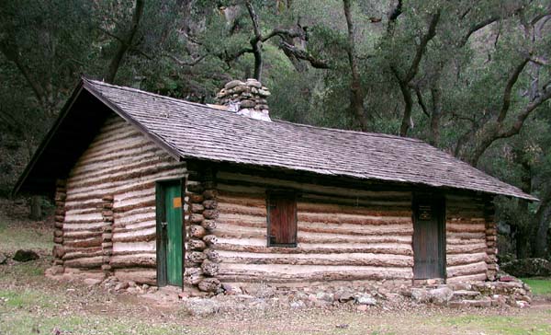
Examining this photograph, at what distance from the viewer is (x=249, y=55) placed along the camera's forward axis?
37906 millimetres

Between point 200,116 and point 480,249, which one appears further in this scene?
point 480,249

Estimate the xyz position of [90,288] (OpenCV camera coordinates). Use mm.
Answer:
(-4040, 2637, 13797)

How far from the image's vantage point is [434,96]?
2523cm

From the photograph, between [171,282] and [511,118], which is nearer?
[171,282]

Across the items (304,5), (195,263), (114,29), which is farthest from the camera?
(304,5)

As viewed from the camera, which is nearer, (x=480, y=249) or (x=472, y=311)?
(x=472, y=311)

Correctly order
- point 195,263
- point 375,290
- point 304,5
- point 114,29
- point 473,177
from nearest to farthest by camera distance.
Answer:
point 195,263, point 375,290, point 473,177, point 114,29, point 304,5

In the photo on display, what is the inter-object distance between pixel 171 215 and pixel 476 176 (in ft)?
31.6

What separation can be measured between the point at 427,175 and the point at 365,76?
33.4 feet

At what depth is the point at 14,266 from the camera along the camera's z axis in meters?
17.2

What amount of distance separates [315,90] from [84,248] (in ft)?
59.5

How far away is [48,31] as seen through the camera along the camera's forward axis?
74.8ft

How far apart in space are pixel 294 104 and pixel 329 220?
1746 cm

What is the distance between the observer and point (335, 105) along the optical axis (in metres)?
27.1

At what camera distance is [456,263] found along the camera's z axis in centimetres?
1714

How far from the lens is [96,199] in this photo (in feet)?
50.3

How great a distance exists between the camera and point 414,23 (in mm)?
23125

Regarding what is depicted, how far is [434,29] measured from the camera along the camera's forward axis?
2252 cm

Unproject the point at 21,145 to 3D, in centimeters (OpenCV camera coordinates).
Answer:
(-1197, -102, 2978)

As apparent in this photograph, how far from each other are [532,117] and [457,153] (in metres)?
3.78

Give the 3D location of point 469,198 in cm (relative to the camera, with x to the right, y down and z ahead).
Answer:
(544, 86, 1770)

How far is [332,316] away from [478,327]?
2499 mm
